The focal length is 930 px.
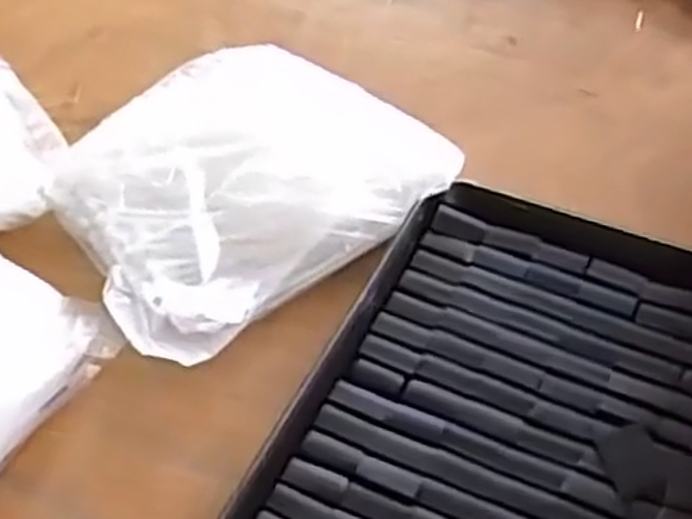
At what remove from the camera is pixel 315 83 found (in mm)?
572

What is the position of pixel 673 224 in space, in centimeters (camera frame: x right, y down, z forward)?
(18.7, -2.0, 51.7)

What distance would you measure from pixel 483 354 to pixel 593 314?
0.06 meters

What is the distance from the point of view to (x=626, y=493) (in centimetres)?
41.2

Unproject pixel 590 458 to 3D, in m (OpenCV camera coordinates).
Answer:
(0.115, 0.093, 0.428)

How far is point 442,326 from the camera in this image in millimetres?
487

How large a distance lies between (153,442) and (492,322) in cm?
18.4

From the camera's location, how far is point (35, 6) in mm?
742

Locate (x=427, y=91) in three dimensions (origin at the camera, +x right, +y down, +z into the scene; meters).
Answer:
(0.057, -0.113, 0.624)

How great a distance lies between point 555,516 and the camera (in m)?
0.41

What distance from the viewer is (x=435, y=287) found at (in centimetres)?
50.3

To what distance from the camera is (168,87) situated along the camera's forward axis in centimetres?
58.6

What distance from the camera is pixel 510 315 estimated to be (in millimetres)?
486

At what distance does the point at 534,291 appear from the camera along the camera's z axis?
0.49m
